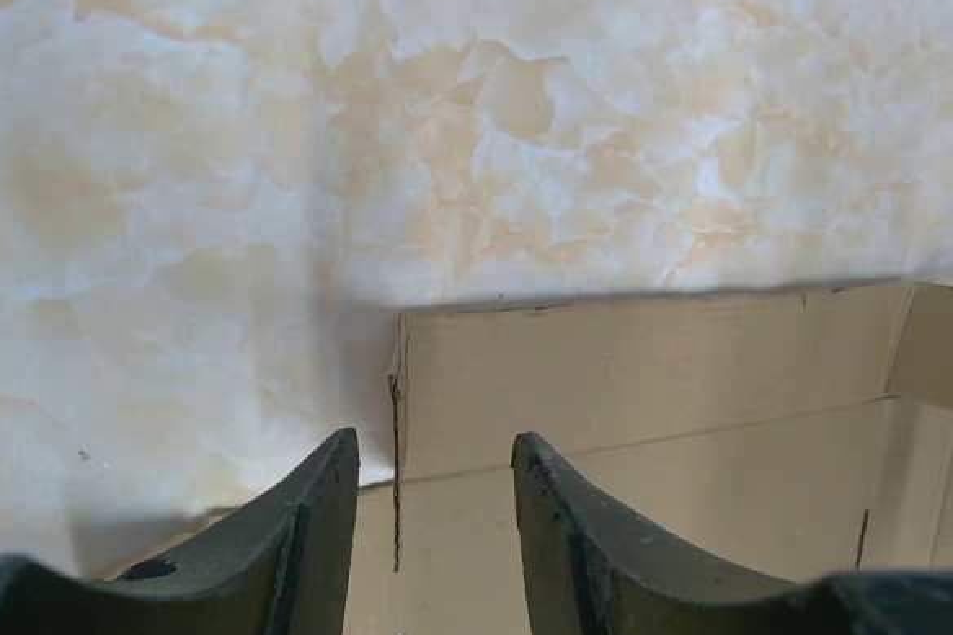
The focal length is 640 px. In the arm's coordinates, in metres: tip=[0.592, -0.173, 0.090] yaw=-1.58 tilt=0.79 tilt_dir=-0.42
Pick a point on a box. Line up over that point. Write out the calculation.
Box: pixel (774, 423)
Going straight down, the gripper lands at: (371, 395)
Offset right in the picture ≈ 0.190 m
Offset up in the picture ≈ -0.031 m
Picture right, in the arm's axes = (cos(yaw), sin(yaw)) = (cos(-1.58), sin(-1.58)) = (-0.009, -1.000)
Picture up, in the arm's axes = (-sin(yaw), cos(yaw)) = (1.000, -0.009)
Move = offset right · picture right + offset up · picture up = 0.190 · (-0.009, -1.000) + (-0.031) · (1.000, -0.009) = (-0.033, -0.190) m
New position = tip + move = (0.592, -0.173) + (-0.033, -0.190) = (0.559, -0.363) m
Length of the move = √((-0.033)² + (-0.190)²) = 0.193 m
Lined up before the move (within 0.02 m)? 0.193 ≥ 0.02, so no
